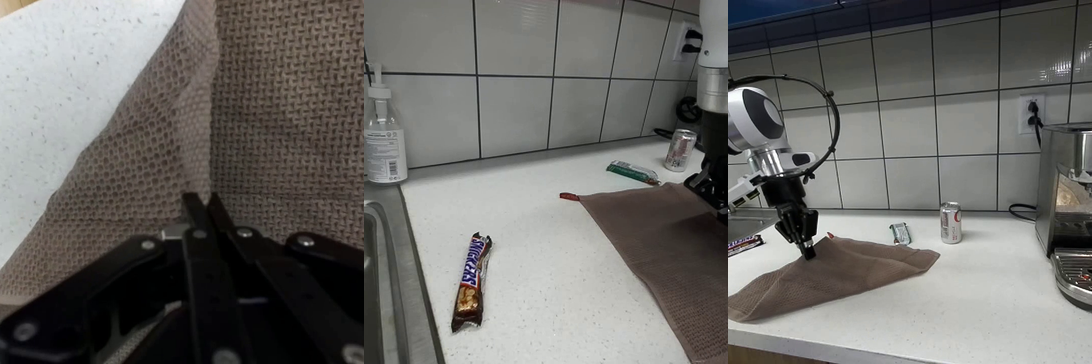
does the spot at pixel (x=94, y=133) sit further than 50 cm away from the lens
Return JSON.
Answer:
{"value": false}
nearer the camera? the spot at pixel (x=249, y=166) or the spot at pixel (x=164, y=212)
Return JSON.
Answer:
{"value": "spot at pixel (x=164, y=212)"}
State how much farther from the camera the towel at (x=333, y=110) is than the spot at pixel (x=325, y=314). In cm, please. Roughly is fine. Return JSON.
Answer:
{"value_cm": 12}
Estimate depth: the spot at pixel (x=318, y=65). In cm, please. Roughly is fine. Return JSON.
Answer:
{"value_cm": 20}
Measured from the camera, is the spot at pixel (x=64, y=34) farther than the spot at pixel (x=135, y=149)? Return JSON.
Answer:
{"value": true}
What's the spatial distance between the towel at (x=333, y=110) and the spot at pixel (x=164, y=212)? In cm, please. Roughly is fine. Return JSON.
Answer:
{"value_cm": 10}
